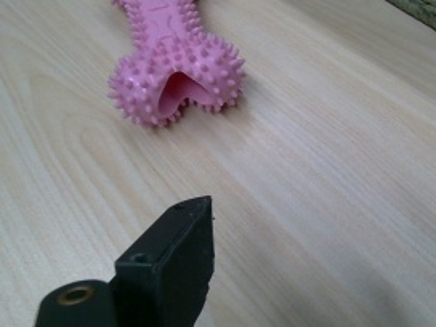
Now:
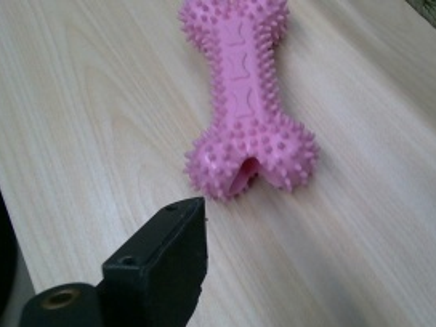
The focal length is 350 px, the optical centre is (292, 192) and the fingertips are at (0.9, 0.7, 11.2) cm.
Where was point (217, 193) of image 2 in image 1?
[145, 110]
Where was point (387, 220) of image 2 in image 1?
[325, 129]
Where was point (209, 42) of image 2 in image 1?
out of view
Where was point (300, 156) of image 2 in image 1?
[225, 63]
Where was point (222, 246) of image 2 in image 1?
[159, 173]
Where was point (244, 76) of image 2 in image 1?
[162, 6]
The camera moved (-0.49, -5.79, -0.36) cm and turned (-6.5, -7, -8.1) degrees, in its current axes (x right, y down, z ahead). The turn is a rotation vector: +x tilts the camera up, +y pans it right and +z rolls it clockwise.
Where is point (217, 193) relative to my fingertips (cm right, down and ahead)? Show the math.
Same point in image 1: (145, 110)
Lens distortion: small
With the camera's turn undone = (145, 110) rotated by (6.5, 7, 8.1) degrees = (204, 54)
Shift in y = 54 - 193 = -139 px
Pixels from centre = 54 - 192 = -138 px
Depth = (focal length × move down - pixels from centre × move ahead) / shift = (350 × (-5.79) - (-138) × (-0.36)) / (-139) = (-2026.5 - 49.68) / (-139) = -2076.18 / (-139) = 14.9 cm
Right of the camera = (x - centre x) × depth / focal length = (217 - 292) × 14.9 / 350 = -3.2 cm
Down from the camera = (y - centre y) × depth / focal length = (193 - 192) × 14.9 / 350 = 0.0 cm
Offset = (right, down, depth) - fingertips = (-3.2, 0.0, 14.9) - (0.9, 0.7, 11.2) = (-4.1, -0.7, 3.7) cm
Between the fingers? no
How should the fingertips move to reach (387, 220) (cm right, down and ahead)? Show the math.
Same point in image 1: (325, 129)
Lens distortion: small
With the camera's turn undone = (325, 129) rotated by (6.5, 7, 8.1) degrees = (382, 94)
Shift in y = 94 - 220 = -126 px
Pixels from centre = 94 - 192 = -98 px
Depth = (focal length × move down - pixels from centre × move ahead) / shift = (350 × (-5.79) - (-98) × (-0.36)) / (-126) = (-2026.5 - 35.28) / (-126) = -2061.78 / (-126) = 16.4 cm
Right of the camera = (x - centre x) × depth / focal length = (387 - 292) × 16.4 / 350 = 4.5 cm
Down from the camera = (y - centre y) × depth / focal length = (220 - 192) × 16.4 / 350 = 1.3 cm
Offset = (right, down, depth) - fingertips = (4.5, 1.3, 16.4) - (0.9, 0.7, 11.2) = (3.6, 0.6, 5.2) cm
Between the fingers? no
